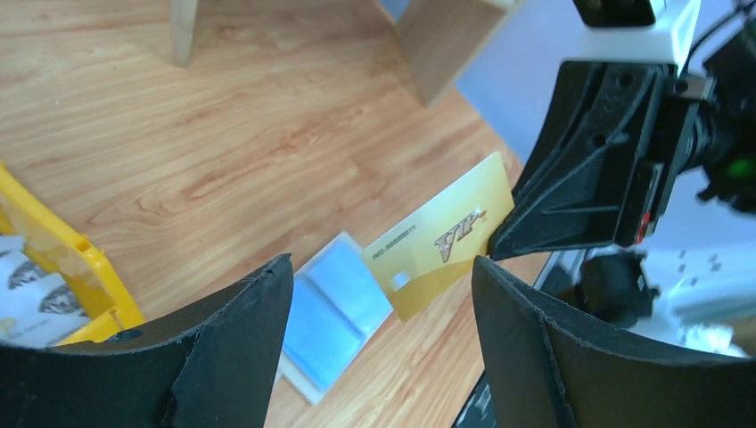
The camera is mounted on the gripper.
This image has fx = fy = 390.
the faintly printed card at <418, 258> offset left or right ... 2cm right
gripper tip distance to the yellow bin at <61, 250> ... 25cm
